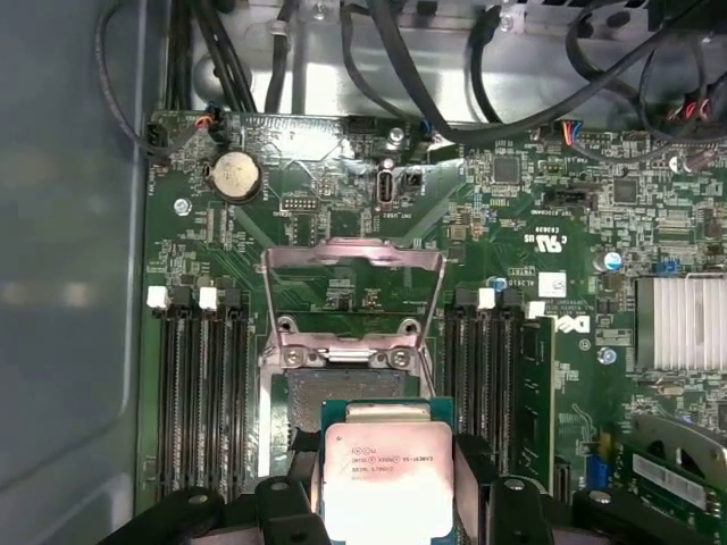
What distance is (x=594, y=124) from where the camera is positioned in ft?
0.736

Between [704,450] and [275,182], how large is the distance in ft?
0.629

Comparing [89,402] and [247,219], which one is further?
[247,219]

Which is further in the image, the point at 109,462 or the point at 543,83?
the point at 543,83

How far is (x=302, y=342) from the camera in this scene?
0.644 feet

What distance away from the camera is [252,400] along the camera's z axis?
19.7cm

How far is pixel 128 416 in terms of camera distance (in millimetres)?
190

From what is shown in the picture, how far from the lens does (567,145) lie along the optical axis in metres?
0.212

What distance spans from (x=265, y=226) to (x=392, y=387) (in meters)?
0.091

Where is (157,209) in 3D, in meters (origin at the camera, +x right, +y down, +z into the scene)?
(-0.091, -0.031, 0.199)

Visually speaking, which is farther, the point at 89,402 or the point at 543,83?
the point at 543,83

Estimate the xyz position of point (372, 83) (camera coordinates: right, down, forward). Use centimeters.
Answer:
(0.5, -9.6, 22.1)

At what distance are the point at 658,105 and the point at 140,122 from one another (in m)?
0.247

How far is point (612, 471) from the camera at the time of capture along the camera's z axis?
0.192 meters

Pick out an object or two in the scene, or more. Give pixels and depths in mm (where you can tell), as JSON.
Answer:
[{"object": "open socket", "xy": [342, 397]}, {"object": "cpu", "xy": [386, 478], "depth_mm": 149}]

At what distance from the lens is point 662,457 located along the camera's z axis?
0.167m

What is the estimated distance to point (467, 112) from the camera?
0.728ft

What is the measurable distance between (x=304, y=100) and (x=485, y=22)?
9.7cm
